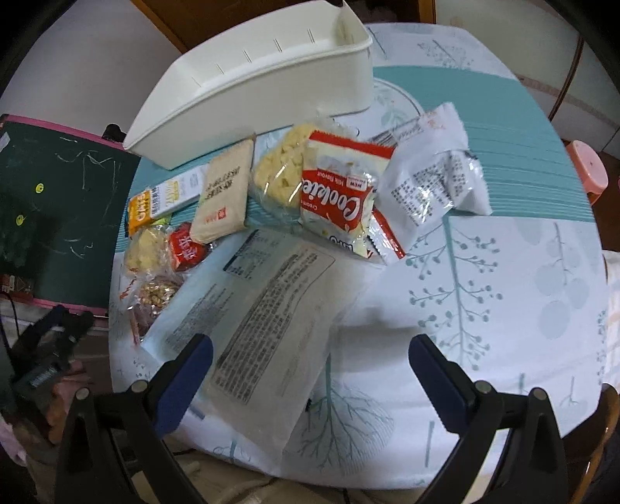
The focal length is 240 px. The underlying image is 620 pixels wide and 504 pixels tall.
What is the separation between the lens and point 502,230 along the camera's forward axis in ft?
0.483

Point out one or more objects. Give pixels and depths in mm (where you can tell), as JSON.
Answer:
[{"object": "tablecloth", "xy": [504, 291], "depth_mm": 139}, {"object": "large flat white packet", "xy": [264, 322], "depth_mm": 129}, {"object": "pink stool", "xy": [585, 171]}, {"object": "red Cookie packet", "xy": [341, 198], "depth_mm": 150}]

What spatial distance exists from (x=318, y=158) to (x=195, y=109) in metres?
0.151

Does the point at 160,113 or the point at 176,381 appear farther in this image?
the point at 160,113

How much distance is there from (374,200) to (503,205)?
124 mm

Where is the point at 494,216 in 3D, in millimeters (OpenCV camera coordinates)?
(154, -43, 152)

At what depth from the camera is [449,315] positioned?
15.1 cm

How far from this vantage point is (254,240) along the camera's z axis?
0.176 meters

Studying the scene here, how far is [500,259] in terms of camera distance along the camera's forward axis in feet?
0.474

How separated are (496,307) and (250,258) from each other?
0.191 meters

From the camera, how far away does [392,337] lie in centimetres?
16.0

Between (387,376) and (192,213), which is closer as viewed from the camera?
(387,376)

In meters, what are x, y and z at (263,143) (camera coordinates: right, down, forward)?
(-0.053, -0.139, 0.237)

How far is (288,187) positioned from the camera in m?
0.182

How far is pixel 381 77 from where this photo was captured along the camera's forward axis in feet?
0.703

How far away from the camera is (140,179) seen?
0.315m

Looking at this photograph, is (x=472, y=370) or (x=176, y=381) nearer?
(x=176, y=381)

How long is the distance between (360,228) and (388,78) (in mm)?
221
